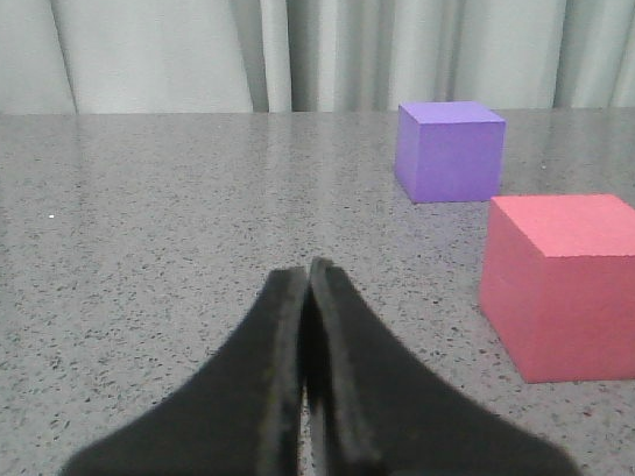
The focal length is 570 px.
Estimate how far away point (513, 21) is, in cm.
64.8
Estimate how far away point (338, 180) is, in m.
0.46
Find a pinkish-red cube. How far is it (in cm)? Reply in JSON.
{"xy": [579, 279], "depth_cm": 22.1}
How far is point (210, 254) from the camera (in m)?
0.34
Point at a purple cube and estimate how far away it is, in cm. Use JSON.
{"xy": [450, 141], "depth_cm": 39.5}
